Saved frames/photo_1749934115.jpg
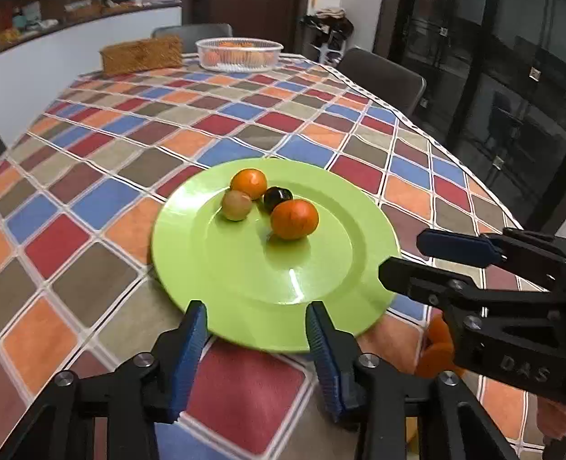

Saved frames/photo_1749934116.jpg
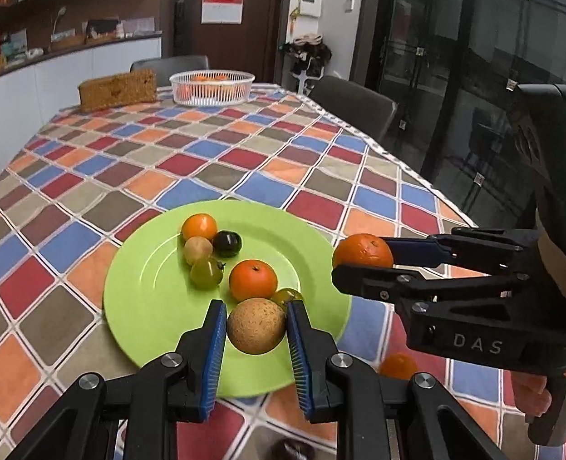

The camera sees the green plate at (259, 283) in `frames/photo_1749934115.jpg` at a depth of 21 centimeters.
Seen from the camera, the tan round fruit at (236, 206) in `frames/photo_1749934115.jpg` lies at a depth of 24 centimeters.
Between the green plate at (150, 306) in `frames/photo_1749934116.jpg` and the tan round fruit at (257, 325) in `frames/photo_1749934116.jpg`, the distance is 14 centimeters.
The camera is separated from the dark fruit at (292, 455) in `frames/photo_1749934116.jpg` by 13 centimeters.
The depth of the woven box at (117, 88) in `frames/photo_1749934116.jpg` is 65 centimeters.
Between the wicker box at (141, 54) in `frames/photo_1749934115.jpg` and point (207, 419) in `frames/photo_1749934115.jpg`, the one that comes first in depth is point (207, 419) in `frames/photo_1749934115.jpg`.
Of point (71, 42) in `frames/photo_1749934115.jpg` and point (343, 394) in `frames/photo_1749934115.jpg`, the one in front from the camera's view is point (343, 394) in `frames/photo_1749934115.jpg`.
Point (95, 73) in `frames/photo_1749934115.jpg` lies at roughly 69 centimeters from the camera.
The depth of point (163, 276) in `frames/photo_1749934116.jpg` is 24 centimeters.
